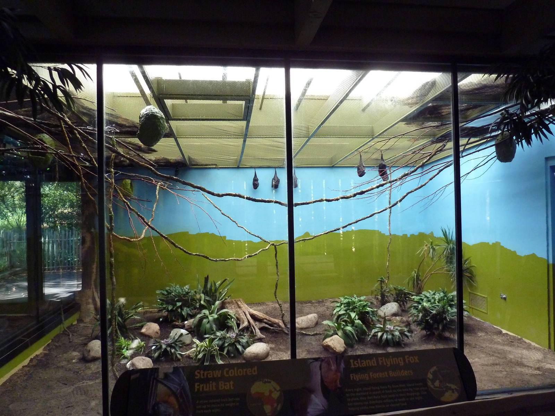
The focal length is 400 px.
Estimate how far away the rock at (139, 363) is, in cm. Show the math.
Edge pixels: (126, 365), (153, 363)
True size ≈ 23.3 cm
Size in pixels = √((153 − 126)² + (365 − 363)²) = 27 px
Depth = focal length × true size ÷ size in pixels = 400 × 23.3 ÷ 27 = 345.2 cm
